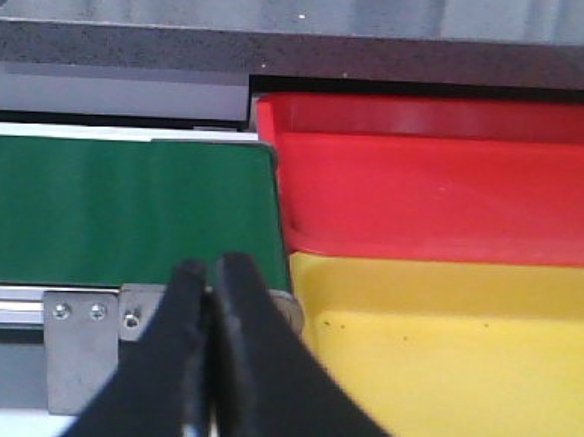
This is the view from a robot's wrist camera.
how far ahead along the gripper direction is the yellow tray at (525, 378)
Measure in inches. Close to 8.2 inches.
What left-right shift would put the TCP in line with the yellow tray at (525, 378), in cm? Best guess: 15.5 centimetres to the right.
